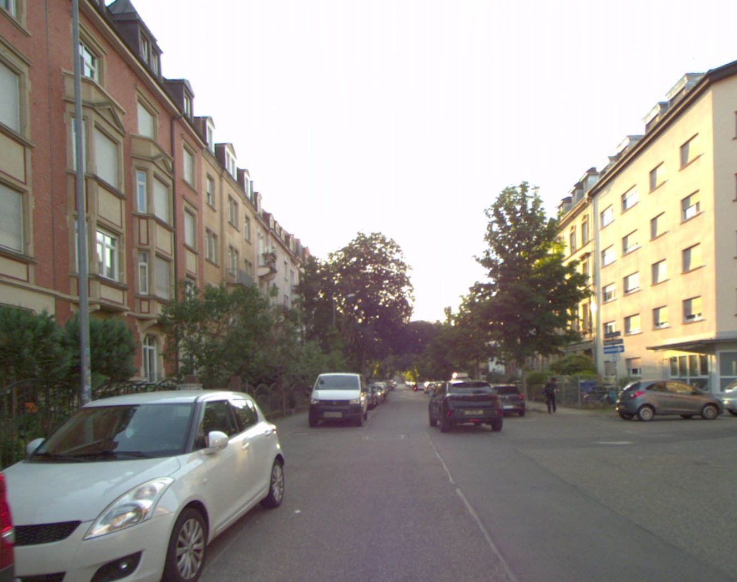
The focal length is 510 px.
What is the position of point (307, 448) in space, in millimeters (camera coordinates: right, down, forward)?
(-1529, 3999, 12429)

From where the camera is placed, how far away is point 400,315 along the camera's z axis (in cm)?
4127

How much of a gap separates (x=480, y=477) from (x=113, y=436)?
17.5 ft

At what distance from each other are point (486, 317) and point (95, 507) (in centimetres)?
2053

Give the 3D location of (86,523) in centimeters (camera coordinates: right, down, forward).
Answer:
(-183, 151, 318)

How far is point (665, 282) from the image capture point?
2946 centimetres

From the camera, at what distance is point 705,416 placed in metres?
16.5

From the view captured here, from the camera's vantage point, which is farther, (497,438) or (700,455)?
(497,438)

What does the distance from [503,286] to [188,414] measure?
1913 cm

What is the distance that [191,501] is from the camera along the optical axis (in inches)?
151

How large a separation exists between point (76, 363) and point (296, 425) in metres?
11.1

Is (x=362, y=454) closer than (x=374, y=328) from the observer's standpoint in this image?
Yes

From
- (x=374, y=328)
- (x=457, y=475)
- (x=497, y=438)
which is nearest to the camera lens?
(x=457, y=475)

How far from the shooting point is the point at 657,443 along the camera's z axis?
1160 cm

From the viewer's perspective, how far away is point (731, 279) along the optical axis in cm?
2405

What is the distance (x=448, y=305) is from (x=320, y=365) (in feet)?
89.2

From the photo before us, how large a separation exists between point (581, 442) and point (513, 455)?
3.13 metres

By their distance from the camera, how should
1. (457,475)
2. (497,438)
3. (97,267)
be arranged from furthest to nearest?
(97,267)
(497,438)
(457,475)

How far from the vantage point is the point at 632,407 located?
16.9 m

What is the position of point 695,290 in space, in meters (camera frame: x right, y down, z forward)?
(17.46, 0.02, 26.28)

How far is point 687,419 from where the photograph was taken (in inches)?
696

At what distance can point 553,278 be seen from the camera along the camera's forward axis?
22337 millimetres

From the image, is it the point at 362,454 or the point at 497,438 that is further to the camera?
the point at 497,438
